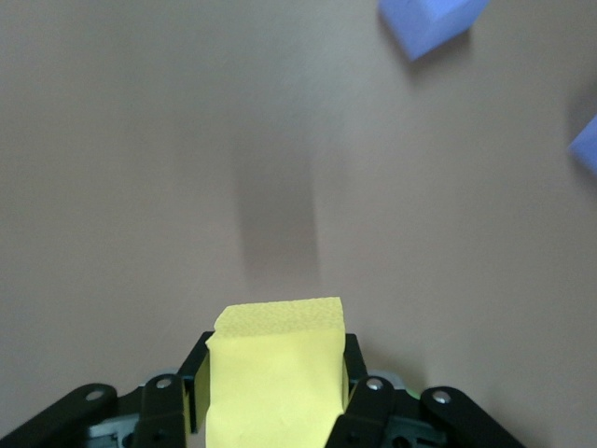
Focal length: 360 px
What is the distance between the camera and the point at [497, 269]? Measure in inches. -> The point at [497, 269] sits about 12.3 inches away.
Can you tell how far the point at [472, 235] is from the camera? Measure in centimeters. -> It's roughly 31.2 centimeters from the lens.
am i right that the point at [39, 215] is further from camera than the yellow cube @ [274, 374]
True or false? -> true
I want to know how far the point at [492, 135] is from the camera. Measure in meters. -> That's 0.313 meters.
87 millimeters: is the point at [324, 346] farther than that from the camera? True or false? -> true
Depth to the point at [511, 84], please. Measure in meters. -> Estimated at 0.313 meters.
